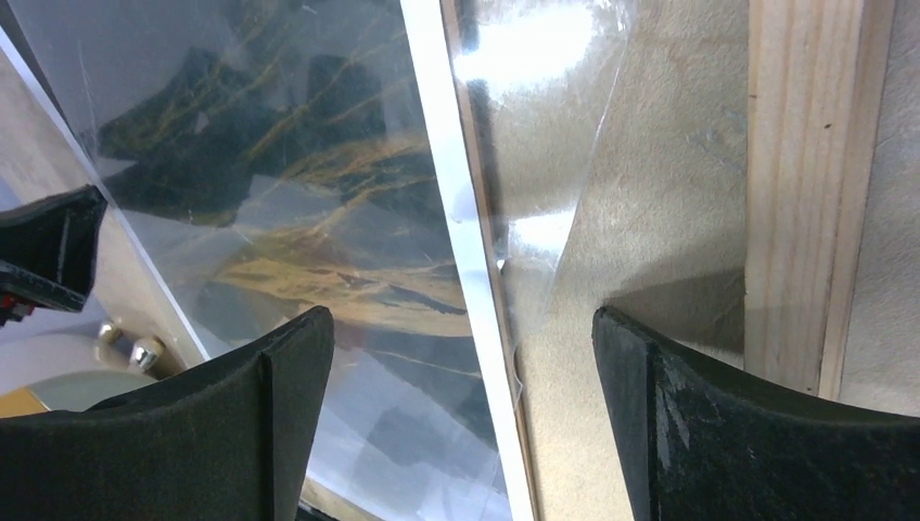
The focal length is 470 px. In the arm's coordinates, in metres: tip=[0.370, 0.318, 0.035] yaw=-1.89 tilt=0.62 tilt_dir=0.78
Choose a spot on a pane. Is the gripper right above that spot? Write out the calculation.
Pane: pixel (241, 105)
Where the gripper would land: (495, 283)
Error right in the picture: about -0.115 m
Error up in the picture: about 0.043 m
Picture right, in the arm's axes = (cos(yaw), sin(yaw)) = (cos(-1.89), sin(-1.89)) = (-0.314, -0.949)
Picture up, in the arm's axes = (-sin(yaw), cos(yaw)) = (0.949, -0.314)
Move = error right * picture right + error up * picture up = -0.115 * (-0.314, -0.949) + 0.043 * (0.949, -0.314) = (0.077, 0.096) m
Goal = tip + move = (0.370, 0.318) + (0.077, 0.096) = (0.447, 0.414) m
Distance to move = sqrt(0.077^2 + 0.096^2) = 0.123 m
Lined up (within 0.02 m)? 0.123 >= 0.02, so no
